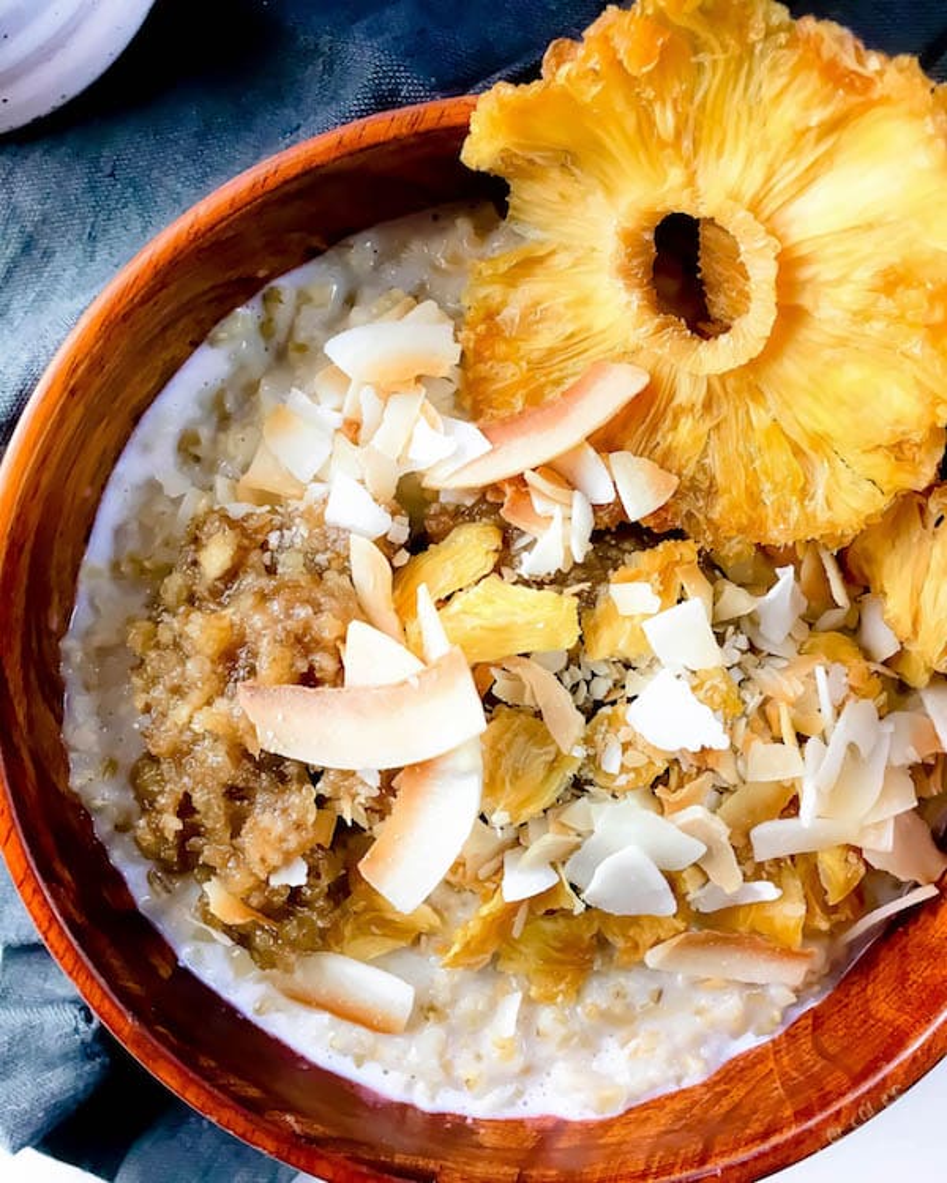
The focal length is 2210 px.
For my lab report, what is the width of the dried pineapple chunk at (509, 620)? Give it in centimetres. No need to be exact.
1 cm
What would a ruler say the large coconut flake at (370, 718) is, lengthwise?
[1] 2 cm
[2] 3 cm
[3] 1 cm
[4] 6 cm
2
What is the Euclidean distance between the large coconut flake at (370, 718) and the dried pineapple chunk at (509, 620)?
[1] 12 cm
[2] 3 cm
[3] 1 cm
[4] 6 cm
2
